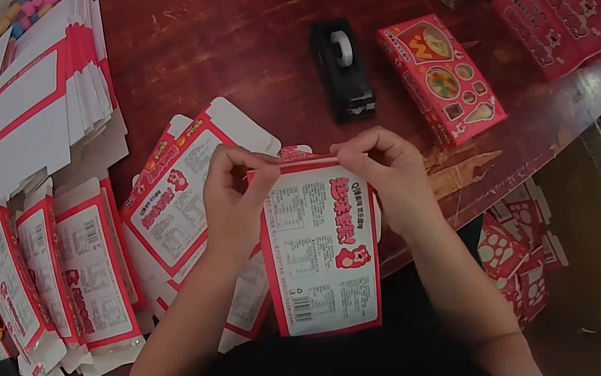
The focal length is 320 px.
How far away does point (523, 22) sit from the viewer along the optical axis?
1.461ft

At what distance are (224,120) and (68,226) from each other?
285mm

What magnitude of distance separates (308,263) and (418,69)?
31.3 centimetres

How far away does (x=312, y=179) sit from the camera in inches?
12.27

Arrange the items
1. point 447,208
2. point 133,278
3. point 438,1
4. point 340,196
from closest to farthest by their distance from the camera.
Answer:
point 340,196, point 133,278, point 447,208, point 438,1

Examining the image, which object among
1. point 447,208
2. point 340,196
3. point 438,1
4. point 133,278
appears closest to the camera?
point 340,196

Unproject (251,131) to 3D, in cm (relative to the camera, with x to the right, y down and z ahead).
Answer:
(-7.0, -8.2, 44.7)

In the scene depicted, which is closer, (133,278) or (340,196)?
(340,196)

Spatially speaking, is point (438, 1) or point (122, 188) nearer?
point (122, 188)

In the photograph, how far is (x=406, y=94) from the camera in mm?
467

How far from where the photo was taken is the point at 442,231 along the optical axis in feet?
0.93

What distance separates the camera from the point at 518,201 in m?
0.91

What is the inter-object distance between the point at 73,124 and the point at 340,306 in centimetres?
44.3

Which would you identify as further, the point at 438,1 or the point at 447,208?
the point at 438,1

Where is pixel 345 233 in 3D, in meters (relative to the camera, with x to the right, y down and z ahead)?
(0.047, 0.047, 0.322)

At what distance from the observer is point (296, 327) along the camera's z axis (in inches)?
13.17

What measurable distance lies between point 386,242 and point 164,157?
35.3 centimetres

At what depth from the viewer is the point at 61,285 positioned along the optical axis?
0.32 m

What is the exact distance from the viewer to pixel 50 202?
1.133 feet

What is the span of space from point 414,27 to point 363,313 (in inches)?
16.99

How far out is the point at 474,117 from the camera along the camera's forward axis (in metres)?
0.40

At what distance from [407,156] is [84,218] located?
1.389 feet

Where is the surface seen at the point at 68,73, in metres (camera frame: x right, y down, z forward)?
(-0.362, -0.196, 0.380)
